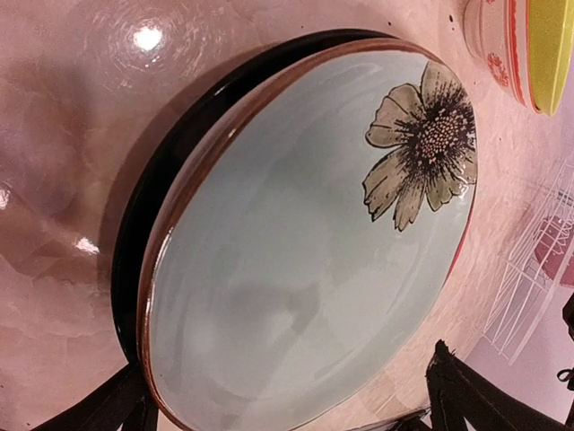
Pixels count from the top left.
### I'm wondering how far point (275, 113) is from the dark plate @ (144, 215). I need it in mm.
roughly 47 millimeters

### distance from camera to the dark plate @ (144, 215)? I need it in mm.
roughly 86 millimeters

### What's the depth of point (247, 378) in this frame? I need it in mm.
roughly 126 millimeters

### How much farther than point (367, 222) is point (385, 342) from the camera? I need it in mm.
roughly 55 millimeters

### Okay, point (275, 113) versus point (258, 264): which one's closer to the camera?
point (275, 113)

### distance camera point (172, 221)
I need it in mm.
roughly 71 millimeters

